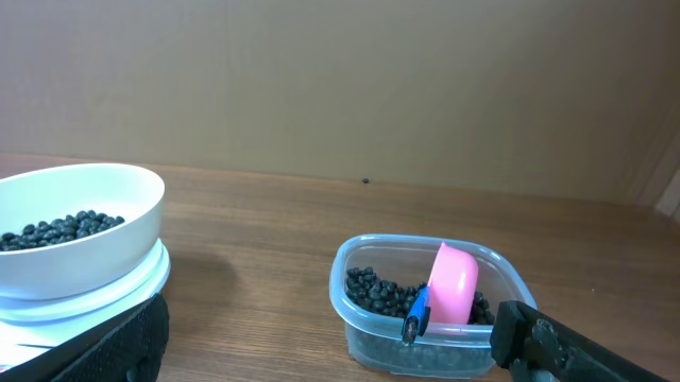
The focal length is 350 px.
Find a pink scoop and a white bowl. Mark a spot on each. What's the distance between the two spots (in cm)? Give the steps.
Pink scoop: at (452, 284), depth ≈ 27.5 cm
White bowl: at (57, 271), depth ≈ 25.4 cm
Gap in the image plane ≈ 30.1 cm
Depth gap = 27.5 - 25.4 = 2.1 cm
Distance = sqrt(gap in the image plane^2 + depth gap^2) = sqrt(30.1^2 + 2.1^2) = 30.2 cm
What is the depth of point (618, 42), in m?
0.515
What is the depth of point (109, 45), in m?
0.560
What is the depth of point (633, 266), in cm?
44.9
